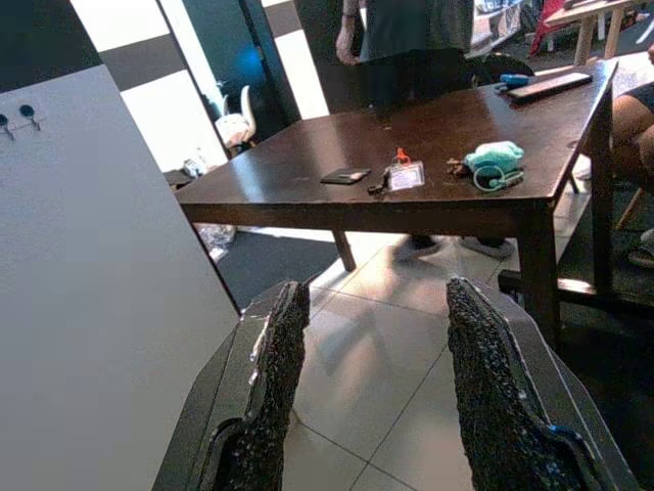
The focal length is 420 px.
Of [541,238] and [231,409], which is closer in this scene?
[231,409]

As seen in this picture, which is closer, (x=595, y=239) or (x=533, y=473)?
(x=533, y=473)

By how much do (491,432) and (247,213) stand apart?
34.65 inches

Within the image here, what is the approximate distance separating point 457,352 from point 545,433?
36mm

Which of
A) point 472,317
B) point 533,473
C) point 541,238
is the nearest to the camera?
point 533,473

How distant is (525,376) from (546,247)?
57.9 cm

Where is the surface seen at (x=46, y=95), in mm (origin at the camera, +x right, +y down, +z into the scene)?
(-465, -242, 697)

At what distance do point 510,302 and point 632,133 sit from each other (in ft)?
4.46

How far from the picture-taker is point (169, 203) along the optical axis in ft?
2.92

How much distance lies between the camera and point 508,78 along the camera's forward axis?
1047 millimetres

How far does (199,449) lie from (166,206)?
0.89 meters

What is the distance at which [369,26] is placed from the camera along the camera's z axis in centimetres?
135.9

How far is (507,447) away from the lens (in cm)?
6.9

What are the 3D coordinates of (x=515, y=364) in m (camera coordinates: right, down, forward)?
(0.034, 0.022, 0.074)

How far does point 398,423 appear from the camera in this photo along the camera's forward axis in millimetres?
1007

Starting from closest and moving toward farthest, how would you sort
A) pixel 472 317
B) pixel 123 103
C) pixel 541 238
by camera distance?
pixel 472 317 → pixel 541 238 → pixel 123 103

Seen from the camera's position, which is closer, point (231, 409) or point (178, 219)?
point (231, 409)

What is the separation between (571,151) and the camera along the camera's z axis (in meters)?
0.64

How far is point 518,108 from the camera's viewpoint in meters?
0.90

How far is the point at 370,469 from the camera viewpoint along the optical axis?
36.87 inches

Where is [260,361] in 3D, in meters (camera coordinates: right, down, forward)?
(-0.012, 0.022, 0.077)

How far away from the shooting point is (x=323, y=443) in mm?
1041
